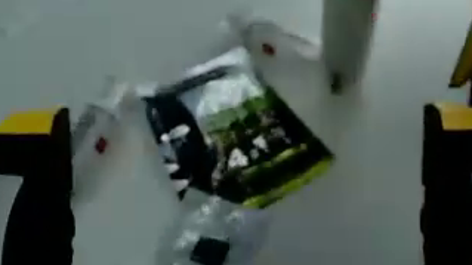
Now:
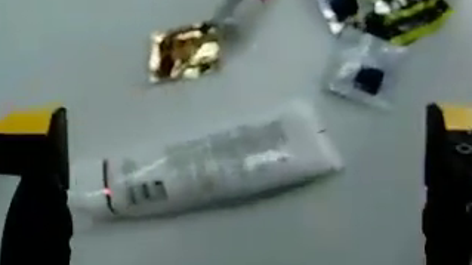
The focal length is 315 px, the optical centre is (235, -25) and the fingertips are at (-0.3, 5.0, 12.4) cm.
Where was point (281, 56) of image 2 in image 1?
[119, 217]
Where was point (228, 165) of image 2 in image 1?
out of view
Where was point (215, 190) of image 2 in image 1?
out of view
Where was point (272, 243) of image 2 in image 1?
out of view
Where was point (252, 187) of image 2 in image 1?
out of view
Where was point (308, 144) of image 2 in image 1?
out of view
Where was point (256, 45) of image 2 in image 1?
[93, 204]
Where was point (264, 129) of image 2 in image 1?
out of view
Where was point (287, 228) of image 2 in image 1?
out of view
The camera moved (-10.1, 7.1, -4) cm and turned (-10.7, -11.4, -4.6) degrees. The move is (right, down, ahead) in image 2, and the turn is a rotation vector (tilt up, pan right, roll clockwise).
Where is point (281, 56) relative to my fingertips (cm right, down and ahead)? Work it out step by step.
Same point in image 1: (119, 217)
Lens distortion: too large to triangulate
Estimated depth: about 25.8 cm
Right of the camera: about 3.9 cm
Down from the camera: about 6.8 cm
From the fingertips = (right, down, depth) - fingertips = (3.9, 6.8, 25.8) - (-0.3, 5.0, 12.4) = (4.2, 1.8, 13.4) cm
If I closed now, would that point be between the fingertips? no
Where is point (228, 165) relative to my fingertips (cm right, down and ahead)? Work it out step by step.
Same point in image 1: out of view, so can't triangulate
Estimated depth: about 17.3 cm
Right of the camera: about -0.4 cm
Down from the camera: about 12.0 cm
From the fingertips = (right, down, depth) - fingertips = (-0.4, 12.0, 17.3) - (-0.3, 5.0, 12.4) = (-0.1, 7.0, 4.9) cm
If I closed now, would that point be between the fingertips? no
